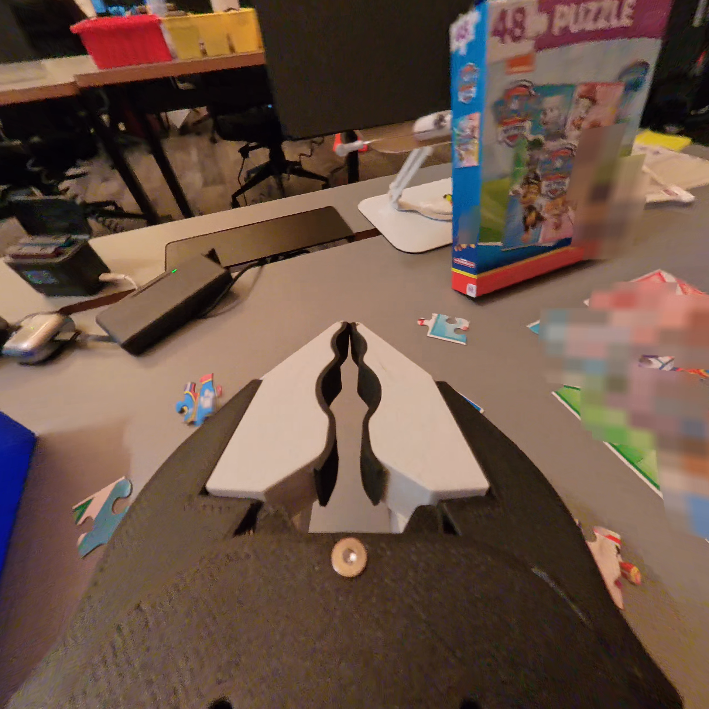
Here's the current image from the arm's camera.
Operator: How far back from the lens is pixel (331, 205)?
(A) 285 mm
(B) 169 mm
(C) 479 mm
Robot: C
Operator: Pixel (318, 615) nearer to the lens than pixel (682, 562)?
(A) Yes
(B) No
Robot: A
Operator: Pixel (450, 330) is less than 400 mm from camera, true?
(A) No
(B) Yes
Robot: B
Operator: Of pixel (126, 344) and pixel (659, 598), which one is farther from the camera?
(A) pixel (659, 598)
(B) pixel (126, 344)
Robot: B
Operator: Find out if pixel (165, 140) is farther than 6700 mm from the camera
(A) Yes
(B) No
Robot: B
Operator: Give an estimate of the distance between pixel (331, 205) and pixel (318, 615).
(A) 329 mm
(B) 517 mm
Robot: B
